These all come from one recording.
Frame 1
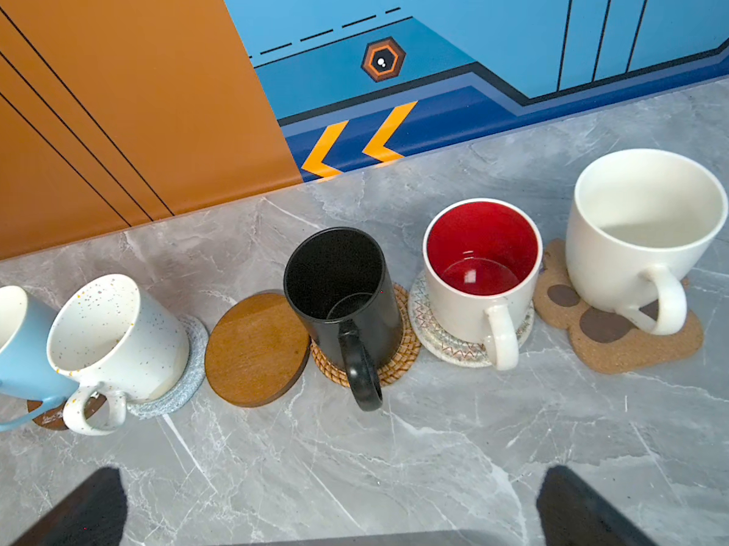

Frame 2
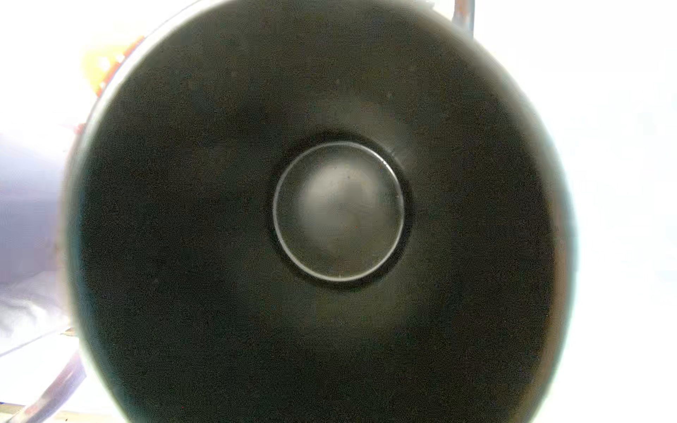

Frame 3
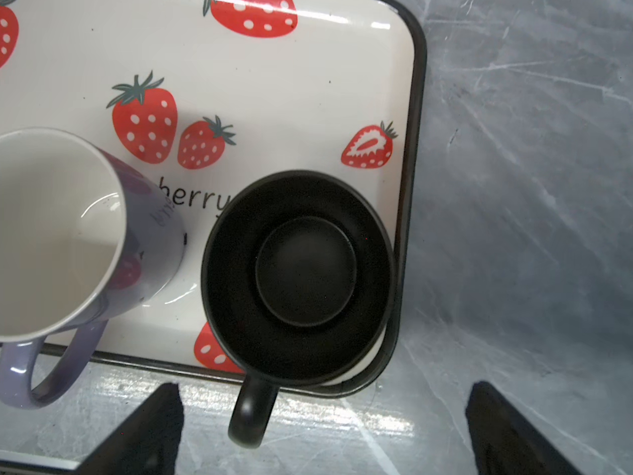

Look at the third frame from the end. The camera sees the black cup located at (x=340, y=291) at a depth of 39 centimetres.
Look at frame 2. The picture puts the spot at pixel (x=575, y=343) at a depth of 13 centimetres.
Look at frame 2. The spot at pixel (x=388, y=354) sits 8 centimetres from the camera.
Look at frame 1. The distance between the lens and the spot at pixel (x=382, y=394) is 33 centimetres.
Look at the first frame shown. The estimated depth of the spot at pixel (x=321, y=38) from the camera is 41 centimetres.
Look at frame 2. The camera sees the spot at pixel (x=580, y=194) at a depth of 12 centimetres.
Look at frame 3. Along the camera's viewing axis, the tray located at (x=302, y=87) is 25 centimetres out.
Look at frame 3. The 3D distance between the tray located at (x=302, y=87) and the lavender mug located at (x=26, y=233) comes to 19 centimetres.
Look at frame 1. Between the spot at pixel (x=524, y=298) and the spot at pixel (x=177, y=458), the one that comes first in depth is the spot at pixel (x=524, y=298).
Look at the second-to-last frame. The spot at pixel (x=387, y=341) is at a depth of 8 centimetres.
